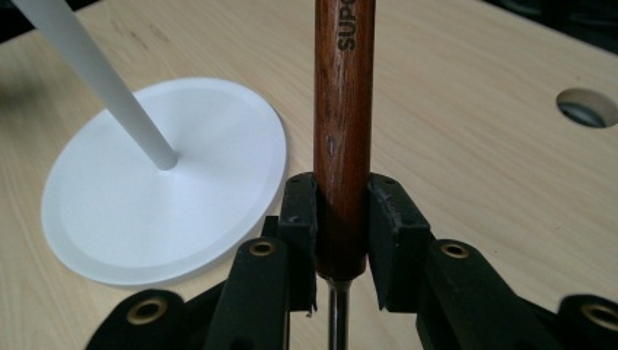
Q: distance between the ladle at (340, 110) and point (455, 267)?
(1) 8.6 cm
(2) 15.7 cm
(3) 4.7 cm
(3)
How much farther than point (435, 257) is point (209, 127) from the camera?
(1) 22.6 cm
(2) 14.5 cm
(1)
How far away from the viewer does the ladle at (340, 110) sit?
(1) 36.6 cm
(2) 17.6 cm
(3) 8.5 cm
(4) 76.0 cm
(3)
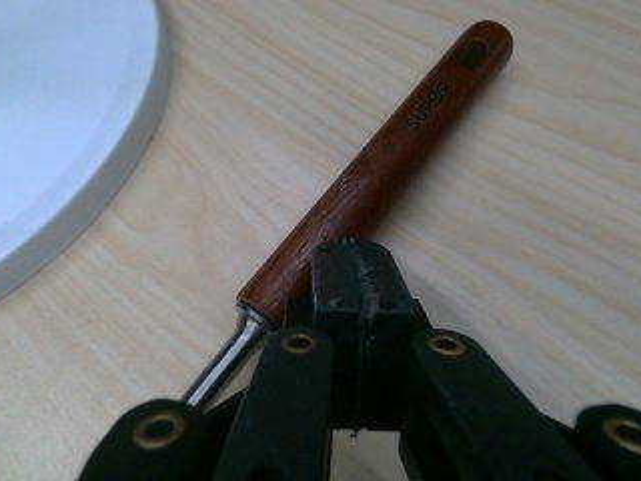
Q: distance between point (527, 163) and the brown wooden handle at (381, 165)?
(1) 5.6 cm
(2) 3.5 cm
(1)
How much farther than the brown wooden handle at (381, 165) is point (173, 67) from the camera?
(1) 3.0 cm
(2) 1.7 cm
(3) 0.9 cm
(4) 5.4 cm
(4)
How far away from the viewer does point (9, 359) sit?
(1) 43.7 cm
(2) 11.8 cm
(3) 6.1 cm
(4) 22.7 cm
(2)
